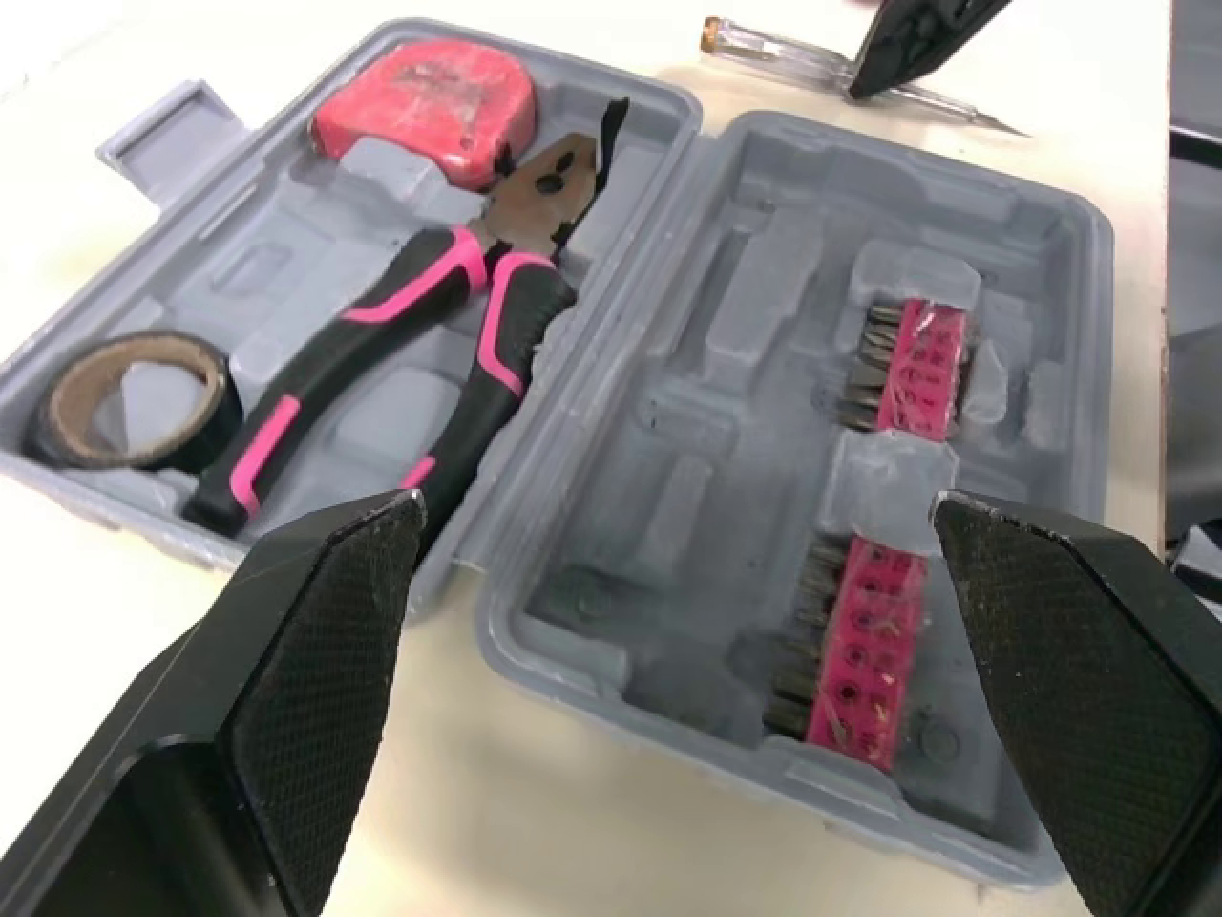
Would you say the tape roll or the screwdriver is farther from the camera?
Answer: the screwdriver
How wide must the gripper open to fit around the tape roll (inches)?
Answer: about 1.8 in
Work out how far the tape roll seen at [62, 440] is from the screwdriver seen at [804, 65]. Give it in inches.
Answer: about 10.8 in
